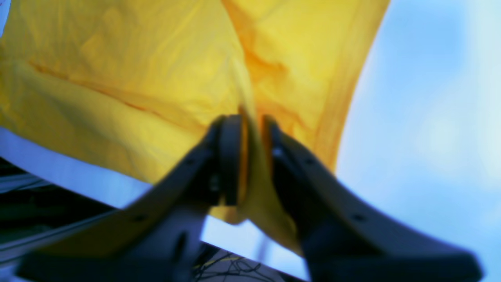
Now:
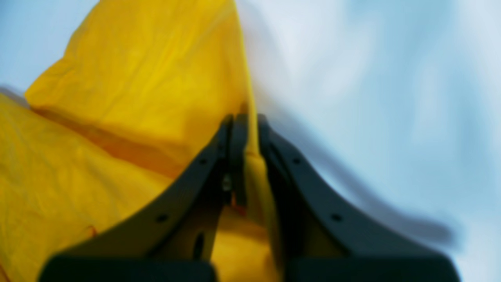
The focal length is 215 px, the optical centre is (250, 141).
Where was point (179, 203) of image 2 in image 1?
on the gripper
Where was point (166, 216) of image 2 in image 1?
on the gripper
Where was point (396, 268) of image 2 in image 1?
on the gripper
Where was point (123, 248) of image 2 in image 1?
on the gripper
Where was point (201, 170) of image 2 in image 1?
on the gripper
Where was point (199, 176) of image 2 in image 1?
on the gripper
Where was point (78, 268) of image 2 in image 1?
on the gripper
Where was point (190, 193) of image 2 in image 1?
on the gripper
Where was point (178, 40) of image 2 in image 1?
out of view
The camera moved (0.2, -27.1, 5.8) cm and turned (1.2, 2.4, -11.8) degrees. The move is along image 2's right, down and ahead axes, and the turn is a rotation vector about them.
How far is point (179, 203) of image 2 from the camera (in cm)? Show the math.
Same point in image 1: it moves with the camera, so can't triangulate
Estimated depth ≈ 6.4 cm
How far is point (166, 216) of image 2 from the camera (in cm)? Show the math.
Same point in image 1: it moves with the camera, so can't triangulate
Estimated depth ≈ 5.9 cm
